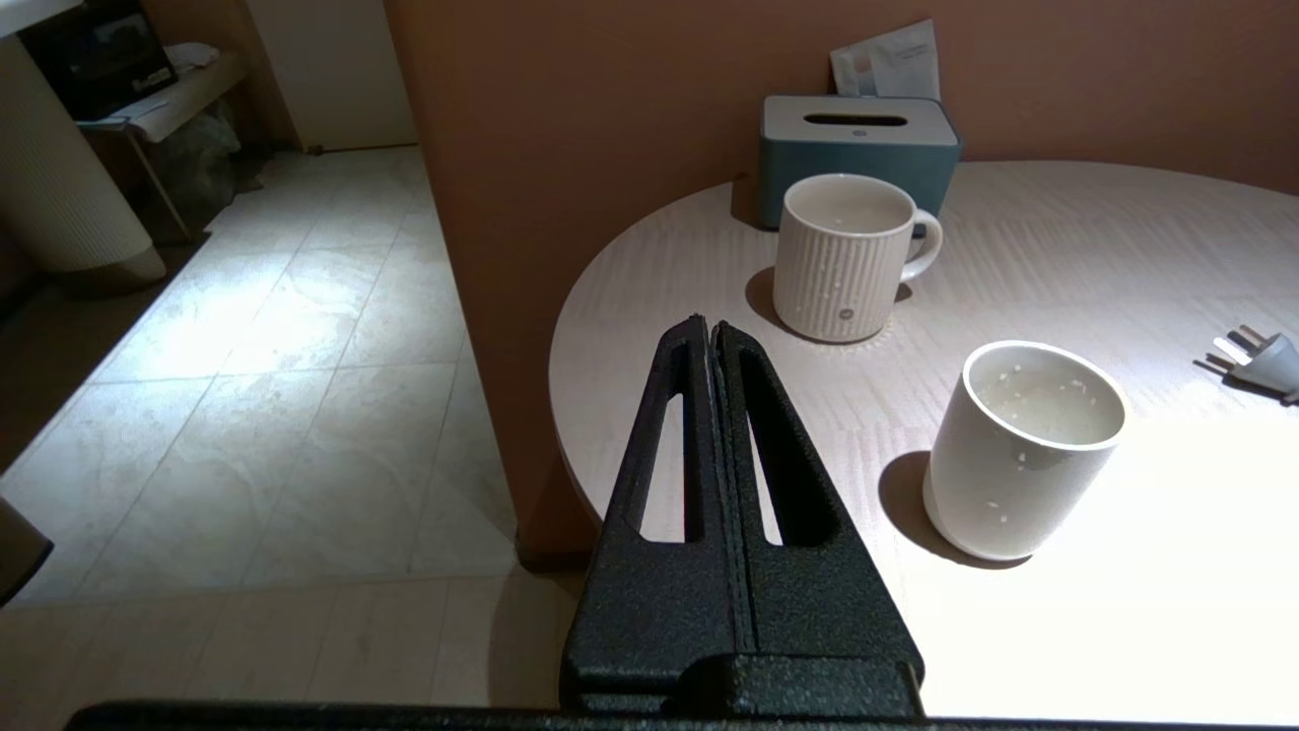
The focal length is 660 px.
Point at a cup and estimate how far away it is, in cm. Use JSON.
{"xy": [1024, 446], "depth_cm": 29.4}
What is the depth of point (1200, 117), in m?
0.711
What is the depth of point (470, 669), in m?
1.061
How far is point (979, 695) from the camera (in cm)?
30.6
